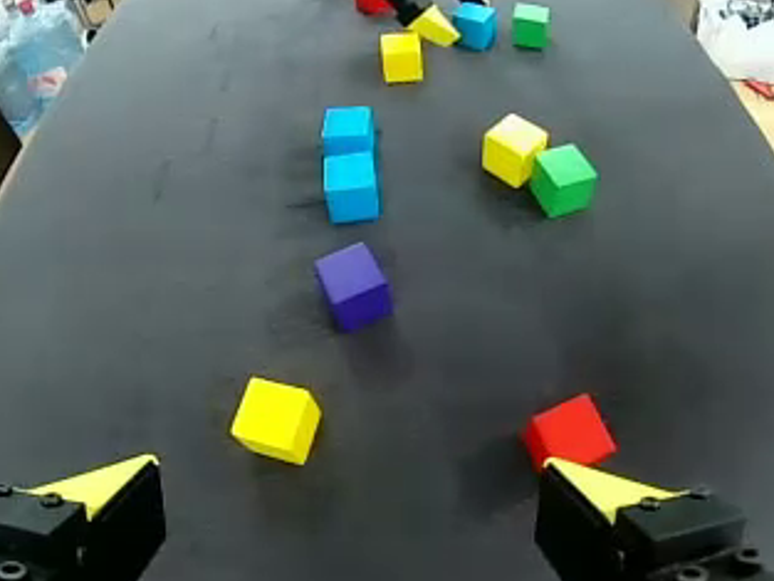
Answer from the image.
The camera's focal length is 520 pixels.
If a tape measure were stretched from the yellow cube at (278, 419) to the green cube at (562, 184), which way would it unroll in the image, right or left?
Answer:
right
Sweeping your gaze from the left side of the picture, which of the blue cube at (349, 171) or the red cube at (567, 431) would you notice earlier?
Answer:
the blue cube
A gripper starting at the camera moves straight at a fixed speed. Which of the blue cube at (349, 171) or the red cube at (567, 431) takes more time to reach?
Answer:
the blue cube
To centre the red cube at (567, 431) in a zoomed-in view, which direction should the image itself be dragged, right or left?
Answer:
left
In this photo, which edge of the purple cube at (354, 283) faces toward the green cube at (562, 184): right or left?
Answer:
right
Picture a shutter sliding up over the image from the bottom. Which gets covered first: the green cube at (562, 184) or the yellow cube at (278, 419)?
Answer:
the yellow cube
